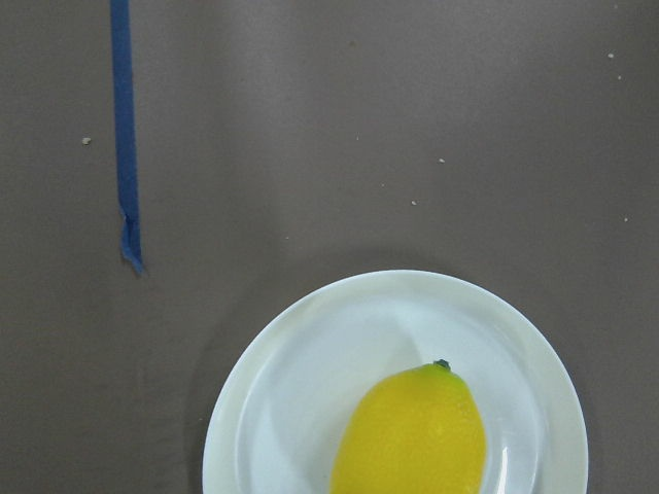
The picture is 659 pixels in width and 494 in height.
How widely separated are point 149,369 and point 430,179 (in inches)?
7.07

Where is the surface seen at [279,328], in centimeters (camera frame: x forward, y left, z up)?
(23.6, 2.5, -3.9)

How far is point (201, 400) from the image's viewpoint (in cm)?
24.7

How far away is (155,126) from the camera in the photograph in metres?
0.25

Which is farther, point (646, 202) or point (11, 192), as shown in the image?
point (646, 202)

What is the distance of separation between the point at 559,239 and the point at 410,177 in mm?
91

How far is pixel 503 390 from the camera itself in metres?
0.25

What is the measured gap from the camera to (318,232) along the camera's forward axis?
0.26 m

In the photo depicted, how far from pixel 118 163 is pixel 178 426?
14.0cm

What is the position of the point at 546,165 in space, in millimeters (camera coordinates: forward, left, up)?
(267, -121, 47)

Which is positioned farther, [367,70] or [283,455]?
[367,70]

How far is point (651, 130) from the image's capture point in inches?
10.75

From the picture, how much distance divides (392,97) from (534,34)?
0.09m

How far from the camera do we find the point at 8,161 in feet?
0.80

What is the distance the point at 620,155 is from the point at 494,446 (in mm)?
176

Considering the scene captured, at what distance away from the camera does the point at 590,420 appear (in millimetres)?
263

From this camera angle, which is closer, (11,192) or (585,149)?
(11,192)

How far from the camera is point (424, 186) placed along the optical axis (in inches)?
10.28

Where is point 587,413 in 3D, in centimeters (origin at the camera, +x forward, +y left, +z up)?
(26.3, -14.2, -9.1)

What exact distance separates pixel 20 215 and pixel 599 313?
0.32m

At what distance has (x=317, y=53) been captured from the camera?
0.26 metres
